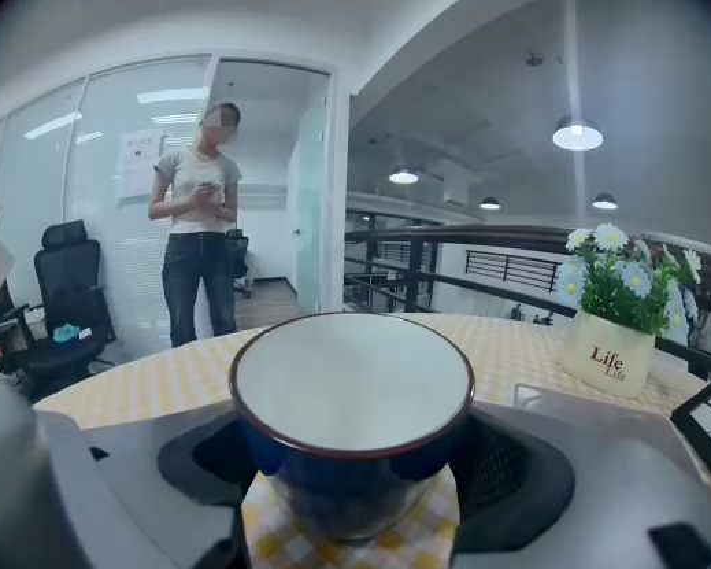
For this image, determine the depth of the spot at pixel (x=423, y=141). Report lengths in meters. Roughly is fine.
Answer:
around 3.45 m
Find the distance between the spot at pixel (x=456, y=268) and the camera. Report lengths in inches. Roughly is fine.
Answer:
around 240 in
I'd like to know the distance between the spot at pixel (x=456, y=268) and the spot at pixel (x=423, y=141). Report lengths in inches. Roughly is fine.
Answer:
around 153 in
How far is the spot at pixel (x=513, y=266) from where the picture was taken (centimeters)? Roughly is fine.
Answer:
around 481 cm
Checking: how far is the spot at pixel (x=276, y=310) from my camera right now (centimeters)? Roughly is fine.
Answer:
around 262 cm
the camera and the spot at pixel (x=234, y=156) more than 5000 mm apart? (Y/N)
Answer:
N
